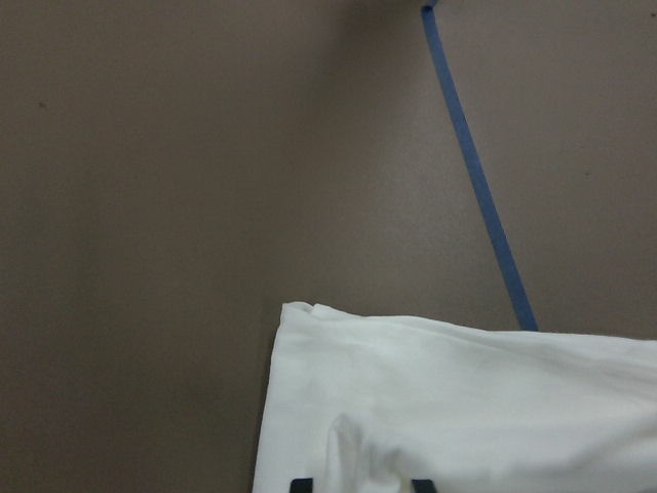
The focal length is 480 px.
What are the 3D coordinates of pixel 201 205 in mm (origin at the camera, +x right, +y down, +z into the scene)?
(-78, -26, 291)

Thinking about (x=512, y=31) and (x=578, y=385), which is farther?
(x=512, y=31)

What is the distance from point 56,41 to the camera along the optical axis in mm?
340

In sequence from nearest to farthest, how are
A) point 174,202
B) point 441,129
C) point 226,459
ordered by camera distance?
point 226,459
point 174,202
point 441,129

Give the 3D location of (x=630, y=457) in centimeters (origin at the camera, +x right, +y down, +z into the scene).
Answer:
(14.5, 10.0, 22.8)

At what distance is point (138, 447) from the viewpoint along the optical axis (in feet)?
0.77

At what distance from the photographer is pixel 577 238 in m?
0.29

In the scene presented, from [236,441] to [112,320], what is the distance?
0.09m

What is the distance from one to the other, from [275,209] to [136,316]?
101 mm

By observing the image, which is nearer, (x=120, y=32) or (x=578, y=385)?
(x=578, y=385)

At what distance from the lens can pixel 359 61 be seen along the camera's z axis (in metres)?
0.34

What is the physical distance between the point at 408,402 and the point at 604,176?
0.666 ft

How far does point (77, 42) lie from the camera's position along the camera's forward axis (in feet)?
1.12

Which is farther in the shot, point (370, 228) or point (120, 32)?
point (120, 32)

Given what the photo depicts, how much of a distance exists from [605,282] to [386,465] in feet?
0.56

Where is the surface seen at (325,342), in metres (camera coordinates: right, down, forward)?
(-0.002, 0.049, 0.249)

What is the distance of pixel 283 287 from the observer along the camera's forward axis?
273 millimetres

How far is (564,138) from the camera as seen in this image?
12.79 inches

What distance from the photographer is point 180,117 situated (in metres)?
0.32

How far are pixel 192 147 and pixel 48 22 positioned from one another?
0.522ft

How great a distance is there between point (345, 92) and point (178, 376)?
21.4 centimetres

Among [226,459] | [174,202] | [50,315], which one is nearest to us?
[226,459]

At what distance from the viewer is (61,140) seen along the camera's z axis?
306 mm
